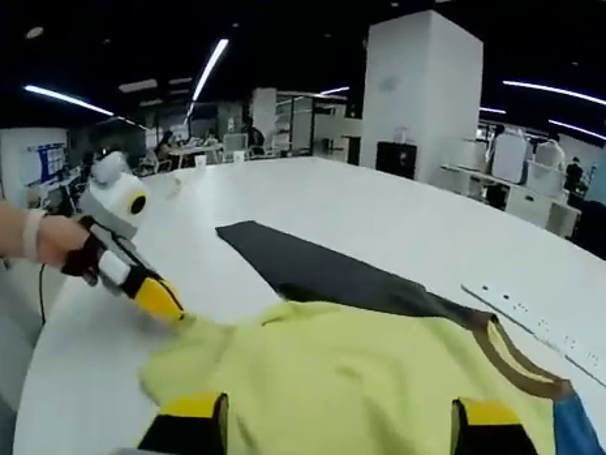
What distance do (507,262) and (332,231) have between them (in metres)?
0.34

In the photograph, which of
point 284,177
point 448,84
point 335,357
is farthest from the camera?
point 448,84

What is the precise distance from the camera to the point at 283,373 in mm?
175

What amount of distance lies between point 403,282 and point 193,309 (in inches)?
10.25

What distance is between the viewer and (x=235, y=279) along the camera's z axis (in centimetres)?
34.8

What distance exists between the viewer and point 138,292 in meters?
0.22

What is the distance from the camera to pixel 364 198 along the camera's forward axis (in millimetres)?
764

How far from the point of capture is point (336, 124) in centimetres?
571.5

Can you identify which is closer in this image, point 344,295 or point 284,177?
point 344,295

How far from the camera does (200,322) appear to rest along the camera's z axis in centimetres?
25.0

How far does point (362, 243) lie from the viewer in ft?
1.52

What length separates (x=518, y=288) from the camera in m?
0.32

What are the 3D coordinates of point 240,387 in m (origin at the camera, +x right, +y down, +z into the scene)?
(-0.044, 0.103, 0.156)

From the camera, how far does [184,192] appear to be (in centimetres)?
88.5

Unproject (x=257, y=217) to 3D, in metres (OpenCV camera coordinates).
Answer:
(-0.099, -0.024, 0.594)

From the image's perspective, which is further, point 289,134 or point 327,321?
point 289,134

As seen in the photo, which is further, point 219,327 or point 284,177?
point 284,177

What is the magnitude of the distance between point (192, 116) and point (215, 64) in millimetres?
1283

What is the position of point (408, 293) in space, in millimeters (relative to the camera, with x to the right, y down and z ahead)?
(126, 78, 304)

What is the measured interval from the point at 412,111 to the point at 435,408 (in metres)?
2.79

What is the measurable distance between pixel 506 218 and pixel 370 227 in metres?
0.52

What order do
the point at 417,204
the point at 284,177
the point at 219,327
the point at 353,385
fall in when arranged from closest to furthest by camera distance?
the point at 353,385 → the point at 219,327 → the point at 417,204 → the point at 284,177

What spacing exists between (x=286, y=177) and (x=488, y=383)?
0.99 m
